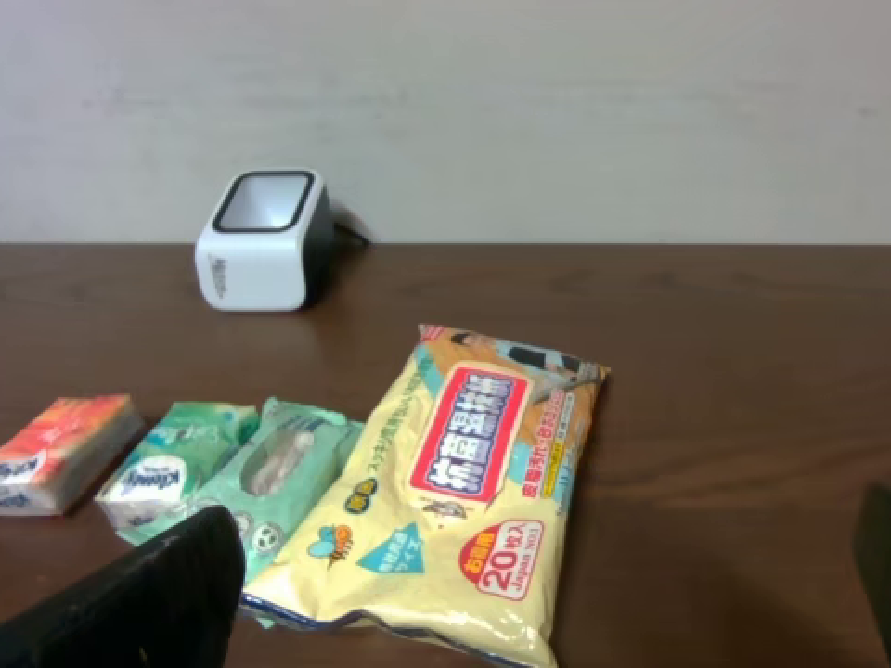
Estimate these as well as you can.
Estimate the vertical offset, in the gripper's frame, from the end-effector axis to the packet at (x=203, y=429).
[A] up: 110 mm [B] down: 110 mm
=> B
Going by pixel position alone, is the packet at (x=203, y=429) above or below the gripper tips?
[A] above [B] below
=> A
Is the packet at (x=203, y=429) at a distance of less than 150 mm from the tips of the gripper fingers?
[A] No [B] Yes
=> A
